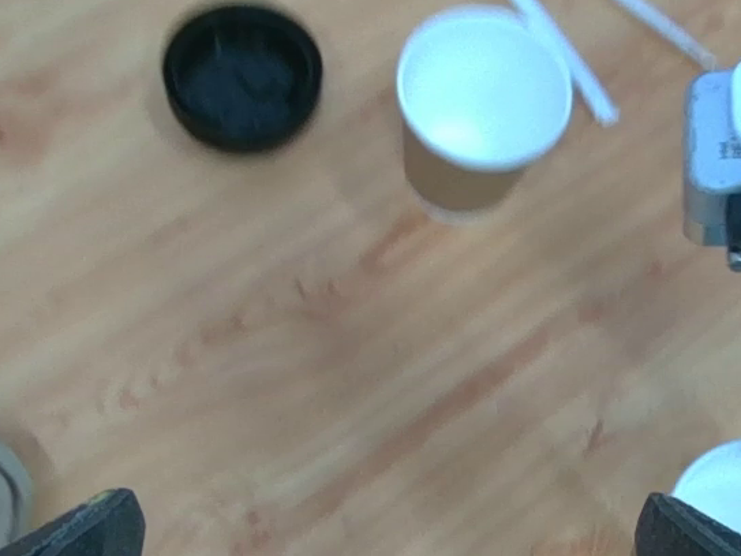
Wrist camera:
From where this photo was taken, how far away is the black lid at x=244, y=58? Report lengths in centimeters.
about 52.5 centimeters
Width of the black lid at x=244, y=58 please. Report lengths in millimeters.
about 89 millimeters
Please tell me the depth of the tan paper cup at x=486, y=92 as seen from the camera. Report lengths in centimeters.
about 44.4 centimeters
